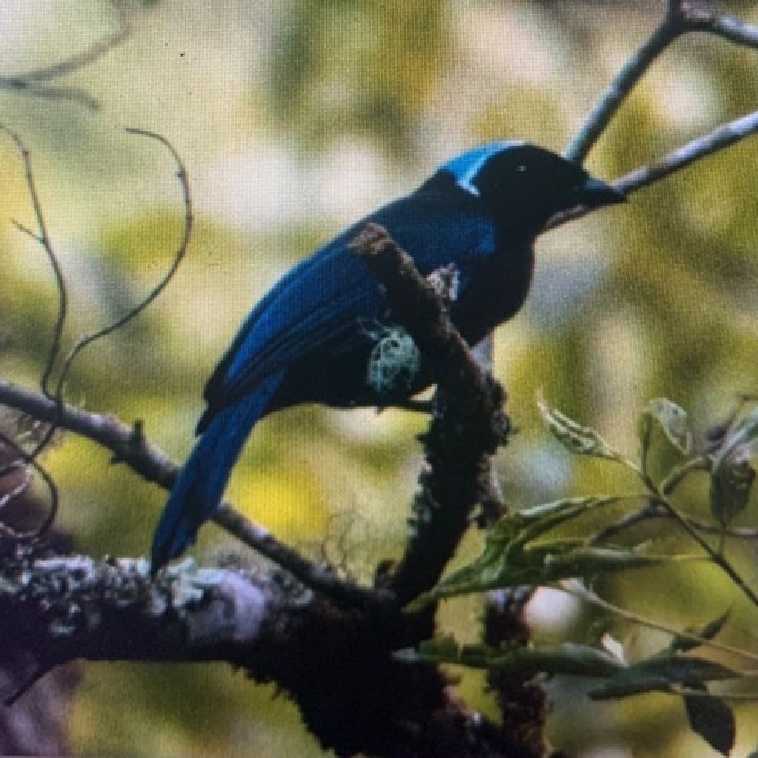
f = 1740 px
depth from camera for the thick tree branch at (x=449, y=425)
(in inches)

30.7 in

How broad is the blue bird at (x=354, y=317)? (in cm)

7.7 cm

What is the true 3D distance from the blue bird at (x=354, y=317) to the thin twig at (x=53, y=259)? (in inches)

5.6 in

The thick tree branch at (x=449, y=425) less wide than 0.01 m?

nope

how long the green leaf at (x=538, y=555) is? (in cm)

11.6 cm

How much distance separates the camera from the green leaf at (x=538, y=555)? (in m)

0.719 m

